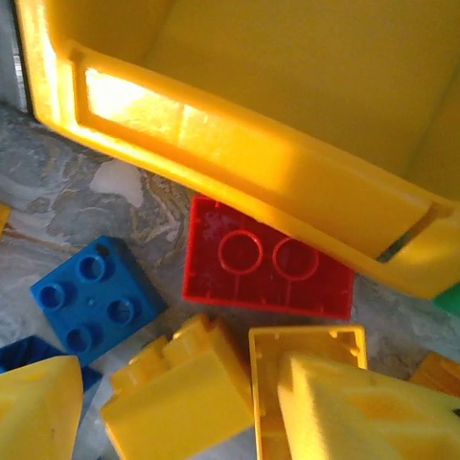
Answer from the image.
<question>To centre the blue lego @ (97, 299) in the photo, should the blue lego @ (97, 299) be slid left or right, as seen from the camera?</question>
<answer>right</answer>
<question>Would the blue lego @ (97, 299) sit on the left once the photo is rotated through 180 degrees?</question>
<answer>no</answer>
<question>With sorted(objs, key=lambda o: -o.x), would the yellow-orange container @ (325, 117) appear after or before a detection at the image's centre column?</question>
<answer>before</answer>
